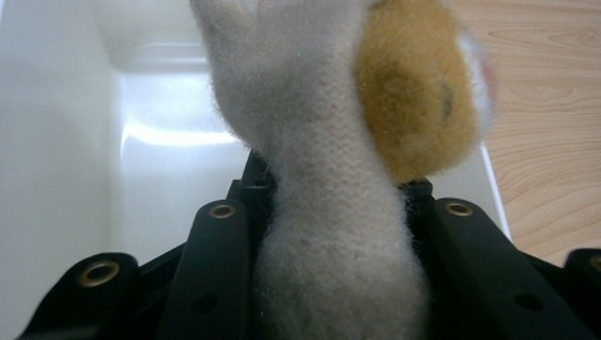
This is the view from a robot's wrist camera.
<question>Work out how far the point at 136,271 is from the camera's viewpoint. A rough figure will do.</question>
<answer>I'd estimate 0.06 metres.</answer>
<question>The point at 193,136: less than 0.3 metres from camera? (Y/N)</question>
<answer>Y.</answer>
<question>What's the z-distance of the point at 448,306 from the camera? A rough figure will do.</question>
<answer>Its depth is about 0.06 metres.</answer>
